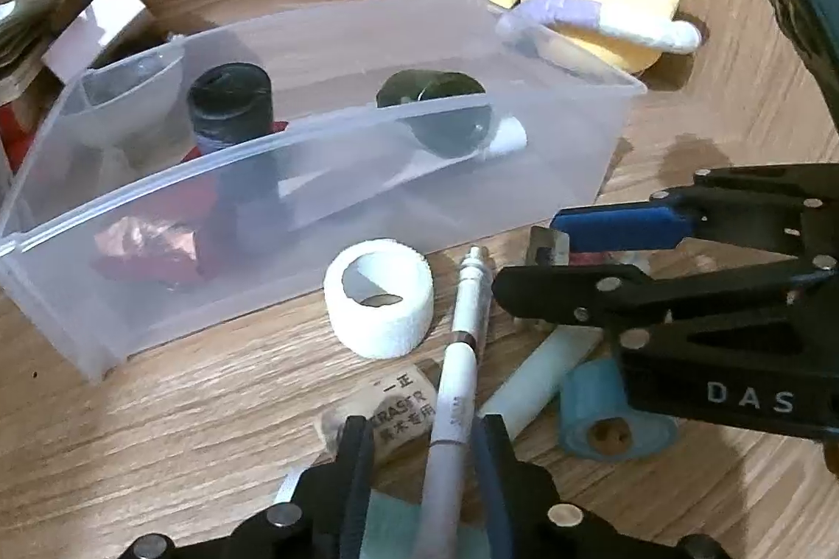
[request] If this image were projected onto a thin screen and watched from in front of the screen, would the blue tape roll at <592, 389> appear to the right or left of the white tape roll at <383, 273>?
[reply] right
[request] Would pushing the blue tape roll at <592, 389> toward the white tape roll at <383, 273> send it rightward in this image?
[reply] no
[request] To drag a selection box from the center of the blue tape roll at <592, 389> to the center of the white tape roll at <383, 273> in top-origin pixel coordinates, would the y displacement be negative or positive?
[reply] negative
